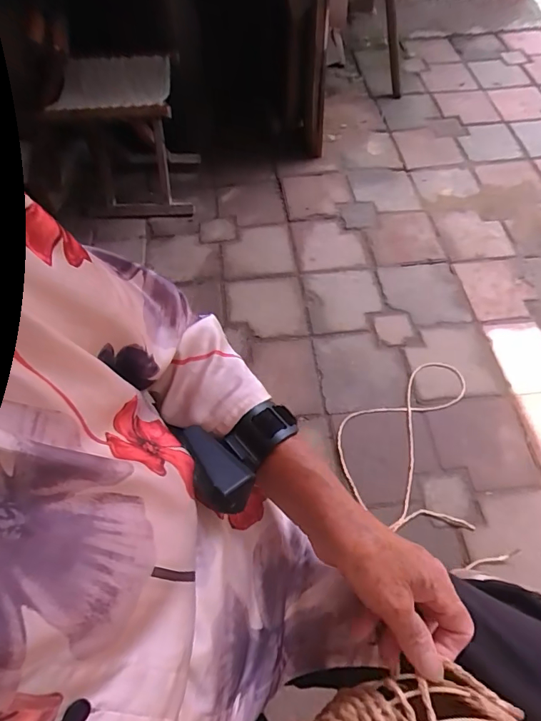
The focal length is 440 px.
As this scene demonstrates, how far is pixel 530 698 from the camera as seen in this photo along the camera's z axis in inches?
12.80

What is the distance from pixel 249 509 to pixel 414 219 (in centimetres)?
114.9

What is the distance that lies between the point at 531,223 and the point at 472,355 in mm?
543

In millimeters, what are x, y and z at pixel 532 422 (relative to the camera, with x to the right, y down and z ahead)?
(567, 135, 965)

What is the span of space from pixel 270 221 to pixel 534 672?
116.1cm

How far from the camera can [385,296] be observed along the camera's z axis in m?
1.14

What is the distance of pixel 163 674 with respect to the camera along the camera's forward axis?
231mm

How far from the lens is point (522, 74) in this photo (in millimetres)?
1737

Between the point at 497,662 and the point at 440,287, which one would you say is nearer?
the point at 497,662

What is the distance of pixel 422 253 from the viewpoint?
1.22 metres

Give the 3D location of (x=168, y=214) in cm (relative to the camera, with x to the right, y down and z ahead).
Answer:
(-30.1, -42.9, 130.7)

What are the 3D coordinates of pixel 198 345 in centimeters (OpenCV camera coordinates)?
(-5.9, -1.2, 36.2)

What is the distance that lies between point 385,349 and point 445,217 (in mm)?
537

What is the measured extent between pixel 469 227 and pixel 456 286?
26.0cm

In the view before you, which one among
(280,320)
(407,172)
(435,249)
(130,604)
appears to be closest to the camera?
(130,604)

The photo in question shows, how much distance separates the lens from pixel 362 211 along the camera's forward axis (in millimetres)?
1317

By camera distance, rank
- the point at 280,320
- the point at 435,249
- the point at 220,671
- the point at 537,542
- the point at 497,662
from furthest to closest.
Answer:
1. the point at 435,249
2. the point at 280,320
3. the point at 537,542
4. the point at 497,662
5. the point at 220,671

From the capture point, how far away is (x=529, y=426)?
956 mm

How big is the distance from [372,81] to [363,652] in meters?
2.27

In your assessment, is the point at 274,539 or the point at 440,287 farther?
the point at 440,287

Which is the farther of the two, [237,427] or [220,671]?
[237,427]

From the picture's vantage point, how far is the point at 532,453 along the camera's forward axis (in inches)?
36.60

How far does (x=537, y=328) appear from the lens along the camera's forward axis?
110.5 cm
